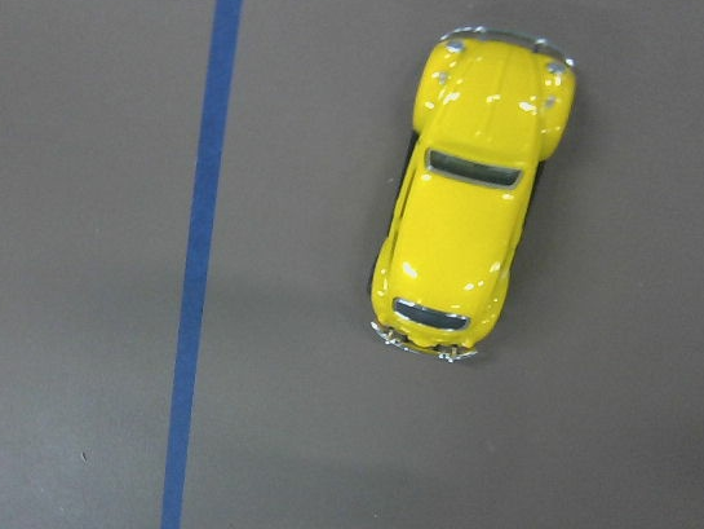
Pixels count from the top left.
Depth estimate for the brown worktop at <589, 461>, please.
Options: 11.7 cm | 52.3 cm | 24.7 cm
24.7 cm
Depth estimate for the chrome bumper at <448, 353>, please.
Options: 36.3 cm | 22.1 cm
22.1 cm
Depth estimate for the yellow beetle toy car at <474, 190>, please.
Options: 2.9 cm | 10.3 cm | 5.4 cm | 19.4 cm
19.4 cm
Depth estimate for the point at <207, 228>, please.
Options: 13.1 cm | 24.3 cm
24.3 cm
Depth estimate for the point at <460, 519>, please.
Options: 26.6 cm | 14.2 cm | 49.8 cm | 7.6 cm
26.6 cm
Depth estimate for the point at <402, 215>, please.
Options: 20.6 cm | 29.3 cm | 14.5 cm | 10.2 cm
20.6 cm
